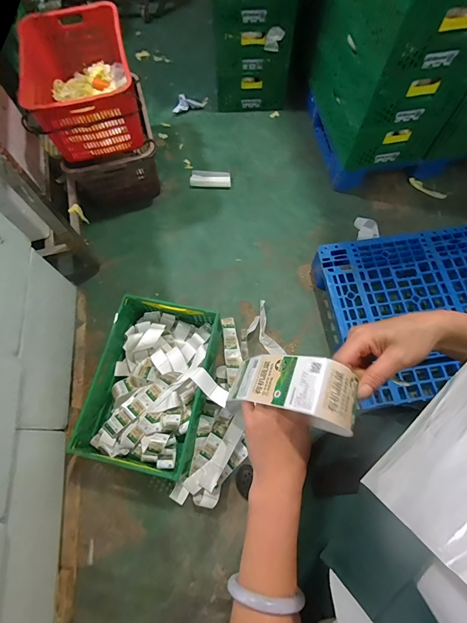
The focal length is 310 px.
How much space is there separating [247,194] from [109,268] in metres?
0.791

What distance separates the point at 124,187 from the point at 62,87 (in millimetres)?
507

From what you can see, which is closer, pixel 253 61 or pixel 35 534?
pixel 35 534

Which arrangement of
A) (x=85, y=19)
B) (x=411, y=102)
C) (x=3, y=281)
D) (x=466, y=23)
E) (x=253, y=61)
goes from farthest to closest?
(x=253, y=61)
(x=85, y=19)
(x=411, y=102)
(x=466, y=23)
(x=3, y=281)

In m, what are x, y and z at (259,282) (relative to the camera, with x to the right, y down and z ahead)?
(0.119, -0.136, 1.441)

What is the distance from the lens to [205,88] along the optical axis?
1929 millimetres

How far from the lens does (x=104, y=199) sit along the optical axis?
1.590m

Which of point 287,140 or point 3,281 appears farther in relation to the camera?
point 287,140

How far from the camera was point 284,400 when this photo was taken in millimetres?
327

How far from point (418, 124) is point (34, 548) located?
6.759 ft

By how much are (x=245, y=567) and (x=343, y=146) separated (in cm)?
157.2

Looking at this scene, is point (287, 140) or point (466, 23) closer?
point (466, 23)

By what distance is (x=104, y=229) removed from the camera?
5.101 ft

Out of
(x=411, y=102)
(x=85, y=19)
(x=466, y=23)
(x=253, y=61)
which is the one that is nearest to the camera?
(x=466, y=23)

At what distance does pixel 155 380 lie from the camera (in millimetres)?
1278

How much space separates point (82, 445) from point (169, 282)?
2.520ft

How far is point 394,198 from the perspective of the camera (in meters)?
1.561

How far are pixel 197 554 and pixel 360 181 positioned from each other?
5.604 ft

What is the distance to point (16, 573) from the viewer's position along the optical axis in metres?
0.849

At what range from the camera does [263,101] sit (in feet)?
6.078

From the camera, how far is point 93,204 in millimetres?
1574

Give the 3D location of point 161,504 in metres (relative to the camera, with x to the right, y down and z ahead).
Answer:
(-0.269, 0.715, 1.172)

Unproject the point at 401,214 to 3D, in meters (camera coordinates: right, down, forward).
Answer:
(0.828, -0.482, 1.555)
